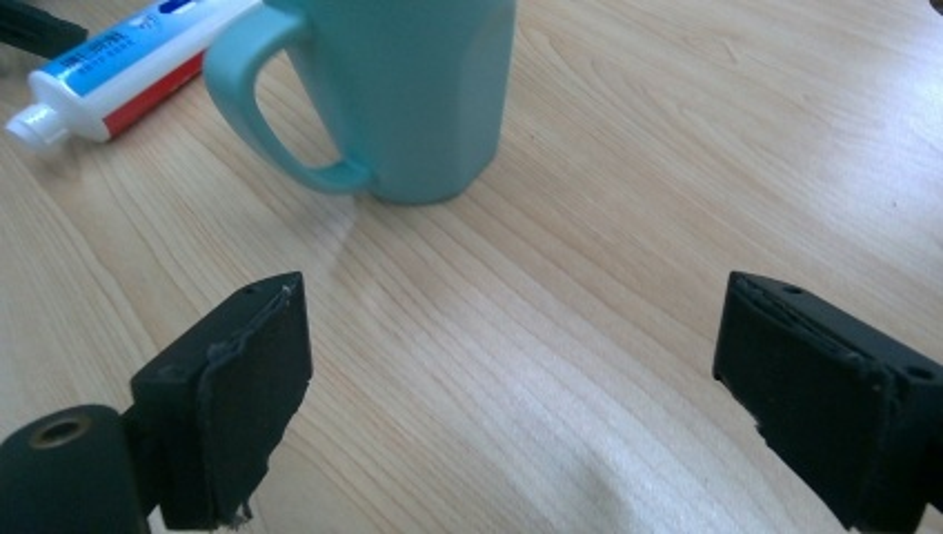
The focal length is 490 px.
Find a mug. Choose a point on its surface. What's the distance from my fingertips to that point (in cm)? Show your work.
Where the fingertips would meet: pixel (509, 294), depth ≈ 11.2 cm
Mug: pixel (401, 61), depth ≈ 14.5 cm
Ahead = object depth − fingertip depth = 14.5 − 11.2 = 3.3 cm
Right of the fingertips ≈ -3.0 cm
Down from the fingertips ≈ -6.8 cm
Distance = √(ahead² + right² + down²) = √(3.3² + (-3.0)² + (-6.8)²) = 8.1 cm
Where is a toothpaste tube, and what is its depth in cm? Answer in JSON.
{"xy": [98, 85], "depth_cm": 22.3}
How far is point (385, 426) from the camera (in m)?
0.162
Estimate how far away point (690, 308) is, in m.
0.180
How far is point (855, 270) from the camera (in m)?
0.185
